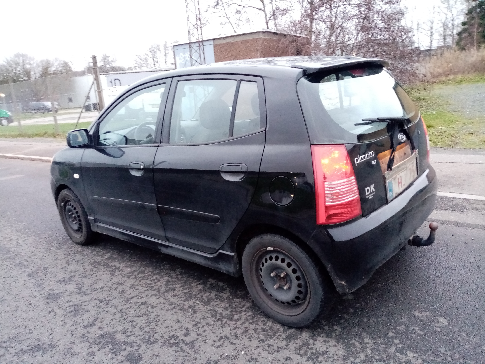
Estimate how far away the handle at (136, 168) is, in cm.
260.5
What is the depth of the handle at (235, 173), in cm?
199.7
